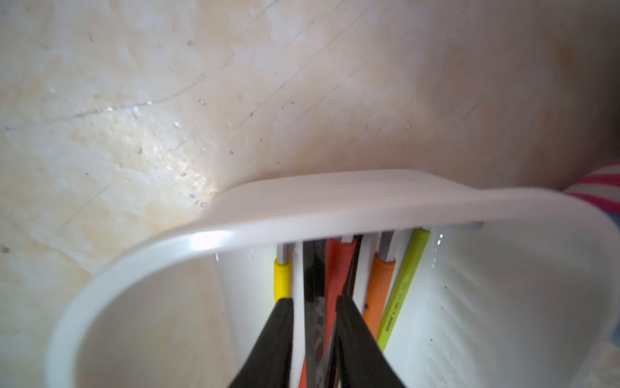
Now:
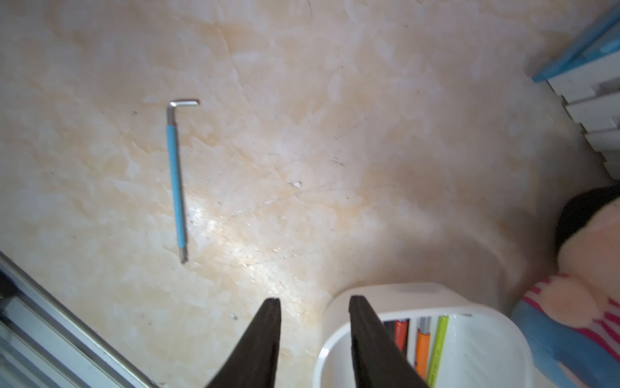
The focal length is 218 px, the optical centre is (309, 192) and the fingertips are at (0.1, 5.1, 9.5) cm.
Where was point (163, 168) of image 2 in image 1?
out of view
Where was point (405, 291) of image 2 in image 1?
[358, 180]
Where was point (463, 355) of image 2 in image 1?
[443, 288]
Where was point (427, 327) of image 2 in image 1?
[391, 249]
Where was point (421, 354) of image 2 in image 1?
[378, 290]
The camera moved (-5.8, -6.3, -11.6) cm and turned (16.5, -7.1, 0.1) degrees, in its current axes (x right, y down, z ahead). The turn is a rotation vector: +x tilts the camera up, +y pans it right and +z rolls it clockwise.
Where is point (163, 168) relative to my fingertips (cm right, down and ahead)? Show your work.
Match in image 1: out of view, so can't triangulate
Estimated depth ≈ 21.5 cm
Right of the camera ≈ -14.4 cm
Down from the camera ≈ -2.2 cm
From the fingertips = (right, down, depth) - fingertips = (-14.4, -2.2, 21.5) - (0.1, 5.1, 9.5) = (-14.5, -7.3, 12.0) cm
If I closed now, would that point be between the fingertips? no
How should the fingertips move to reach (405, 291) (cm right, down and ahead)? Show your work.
Match in image 1: (358, 180)
Lens distortion: small, but non-square pixels can throw off triangulation
Estimated depth ≈ 19.8 cm
Right of the camera ≈ 8.8 cm
Down from the camera ≈ 8.4 cm
From the fingertips = (right, down, depth) - fingertips = (8.8, 8.4, 19.8) - (0.1, 5.1, 9.5) = (8.7, 3.3, 10.3) cm
If I closed now, would that point be between the fingertips? no
